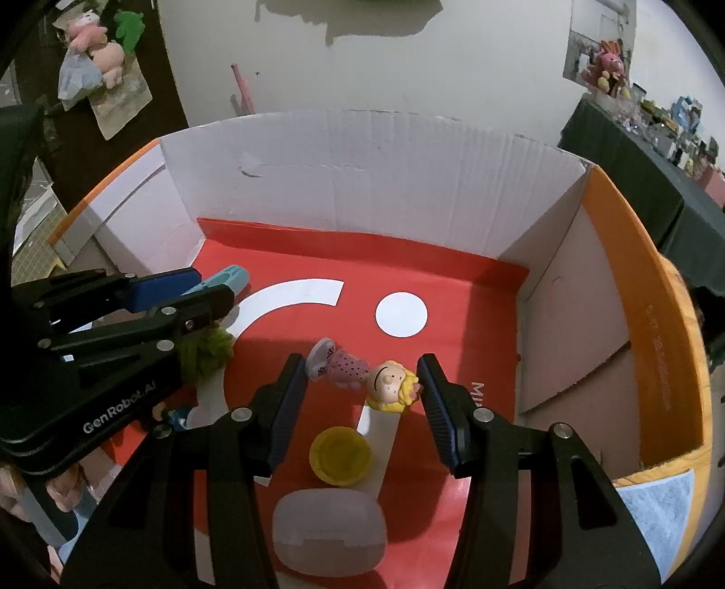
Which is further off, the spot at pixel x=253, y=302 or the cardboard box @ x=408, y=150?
The spot at pixel x=253, y=302.
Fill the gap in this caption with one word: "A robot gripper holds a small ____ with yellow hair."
doll
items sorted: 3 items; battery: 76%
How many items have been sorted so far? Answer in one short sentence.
So far, 3 items have been sorted.
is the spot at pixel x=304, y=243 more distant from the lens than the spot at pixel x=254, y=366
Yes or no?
Yes.
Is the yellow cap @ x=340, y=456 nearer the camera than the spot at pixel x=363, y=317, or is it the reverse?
The yellow cap @ x=340, y=456.
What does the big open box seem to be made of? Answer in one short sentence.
The box seems to be made of cardboard.
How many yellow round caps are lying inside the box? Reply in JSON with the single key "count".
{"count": 1}
